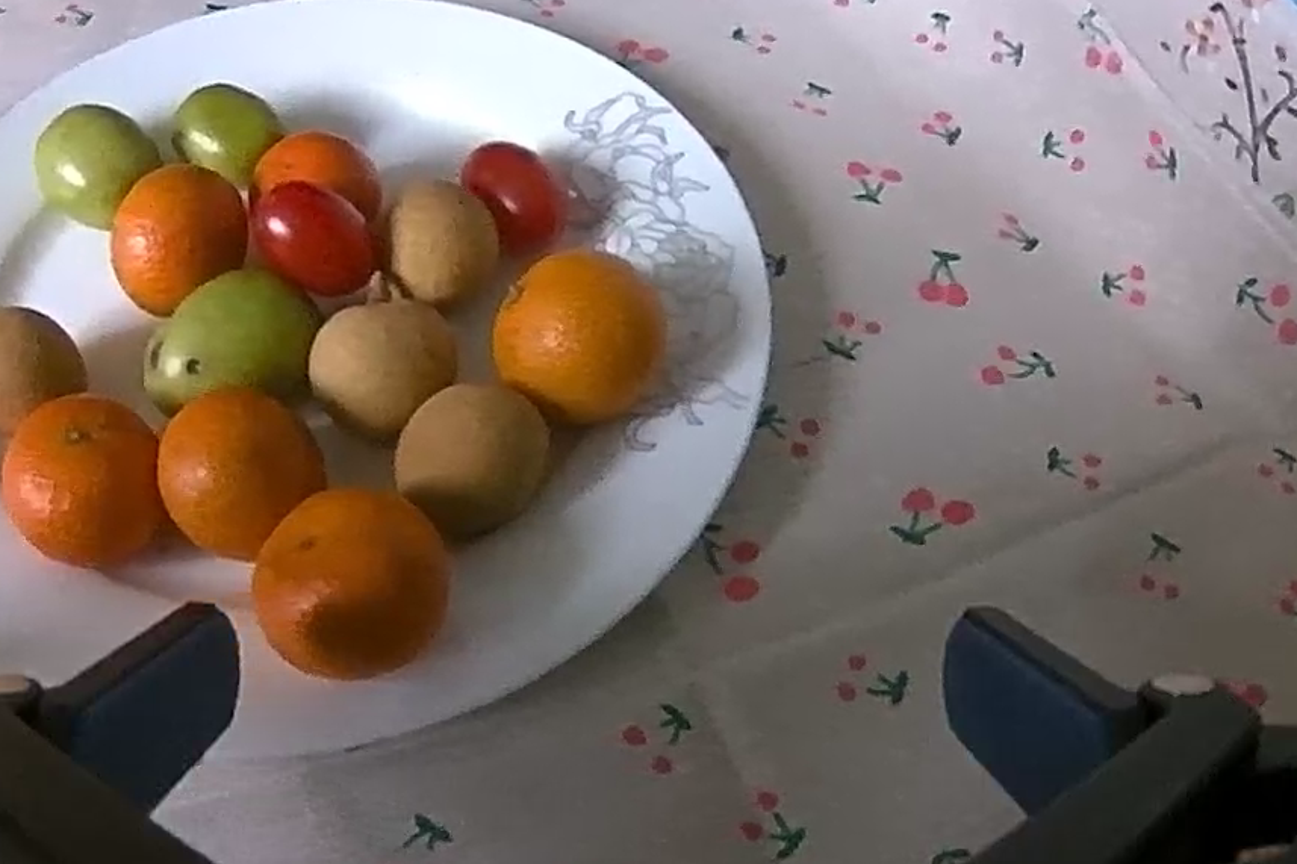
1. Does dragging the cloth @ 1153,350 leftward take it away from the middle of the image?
no
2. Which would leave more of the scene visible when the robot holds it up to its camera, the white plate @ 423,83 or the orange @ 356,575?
the orange
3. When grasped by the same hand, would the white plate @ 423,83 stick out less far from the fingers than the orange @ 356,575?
no
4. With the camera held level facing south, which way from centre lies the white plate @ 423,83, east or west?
east
